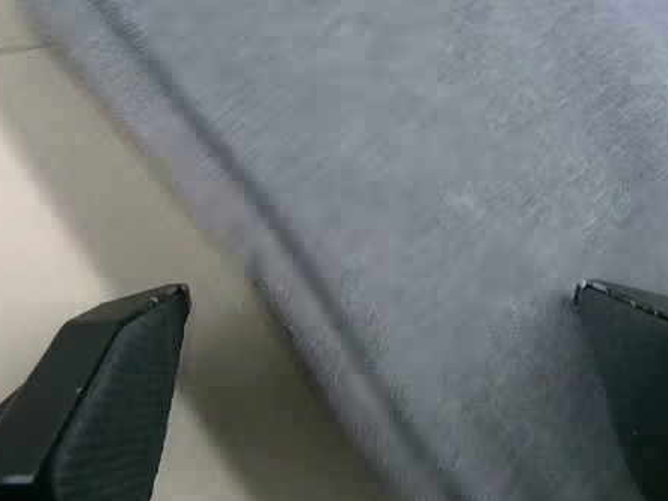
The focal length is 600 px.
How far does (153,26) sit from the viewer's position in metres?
0.109

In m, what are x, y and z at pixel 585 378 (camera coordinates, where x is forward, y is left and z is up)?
(0.097, -0.042, -0.021)

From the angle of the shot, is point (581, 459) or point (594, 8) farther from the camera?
point (594, 8)

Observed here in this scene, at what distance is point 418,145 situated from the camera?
0.350 feet

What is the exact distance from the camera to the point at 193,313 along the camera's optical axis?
12.4 centimetres

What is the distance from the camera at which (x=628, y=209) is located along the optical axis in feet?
0.366

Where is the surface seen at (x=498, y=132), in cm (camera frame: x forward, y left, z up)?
(11.2, -3.1, 2.2)

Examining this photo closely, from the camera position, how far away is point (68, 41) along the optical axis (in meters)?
0.114

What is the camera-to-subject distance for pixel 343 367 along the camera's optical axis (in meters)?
0.086

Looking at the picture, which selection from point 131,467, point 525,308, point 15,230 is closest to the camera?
point 131,467

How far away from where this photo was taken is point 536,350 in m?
0.097

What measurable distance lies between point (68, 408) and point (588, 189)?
0.095 m

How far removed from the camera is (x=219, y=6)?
0.112 meters

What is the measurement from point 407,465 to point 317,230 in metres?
0.037

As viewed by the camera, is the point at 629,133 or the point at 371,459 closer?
the point at 371,459

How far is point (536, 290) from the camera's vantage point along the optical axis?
101 mm

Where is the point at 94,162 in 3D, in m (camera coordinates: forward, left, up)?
(0.142, 0.057, 0.021)

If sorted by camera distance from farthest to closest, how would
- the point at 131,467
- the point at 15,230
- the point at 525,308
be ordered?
the point at 15,230 > the point at 525,308 > the point at 131,467

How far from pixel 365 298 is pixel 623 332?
0.038 metres

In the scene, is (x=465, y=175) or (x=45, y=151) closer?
(x=465, y=175)

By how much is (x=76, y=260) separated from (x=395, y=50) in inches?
3.18

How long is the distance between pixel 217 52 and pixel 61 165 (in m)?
0.056
